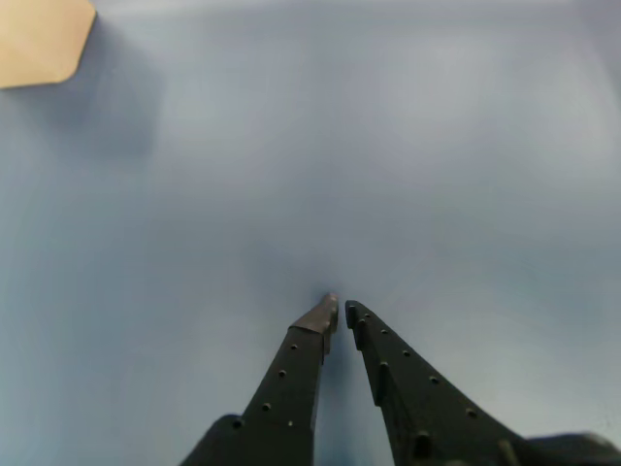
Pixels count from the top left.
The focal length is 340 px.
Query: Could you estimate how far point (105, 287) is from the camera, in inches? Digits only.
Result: 6.5
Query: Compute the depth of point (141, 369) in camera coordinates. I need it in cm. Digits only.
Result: 15.2
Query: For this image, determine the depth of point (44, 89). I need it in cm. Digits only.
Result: 20.3
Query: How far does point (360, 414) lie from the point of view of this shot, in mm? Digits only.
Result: 136
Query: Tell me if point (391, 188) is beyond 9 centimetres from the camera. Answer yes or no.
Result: yes
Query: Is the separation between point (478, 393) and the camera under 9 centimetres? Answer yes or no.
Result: no
